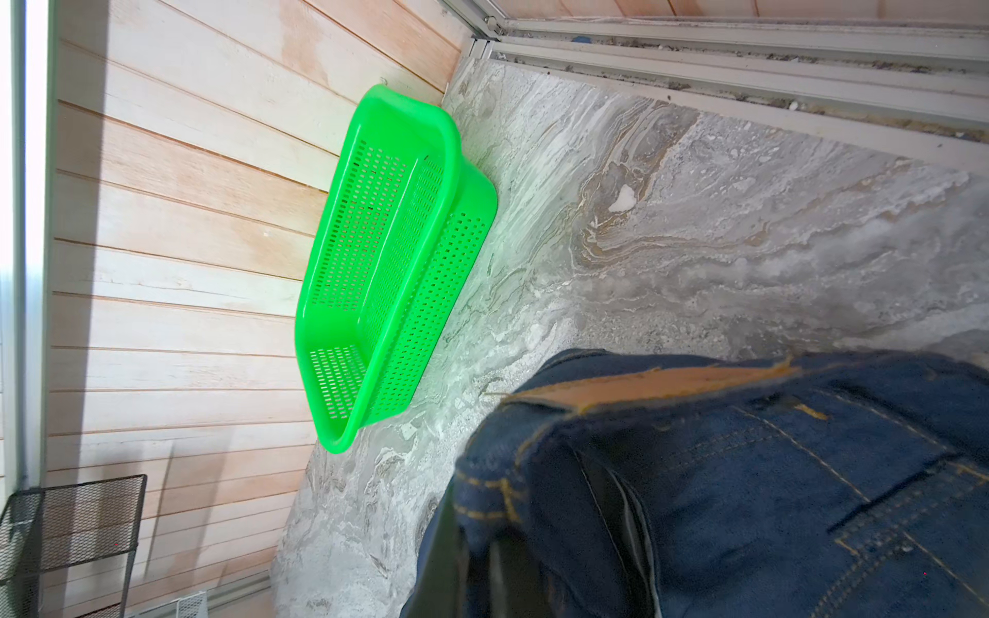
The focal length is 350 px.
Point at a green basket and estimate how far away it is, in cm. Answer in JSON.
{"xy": [413, 202], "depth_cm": 49.6}
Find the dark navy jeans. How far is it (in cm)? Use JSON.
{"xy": [801, 490], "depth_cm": 18.0}
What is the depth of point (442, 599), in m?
0.059
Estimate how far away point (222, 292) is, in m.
0.498
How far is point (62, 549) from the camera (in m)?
0.565
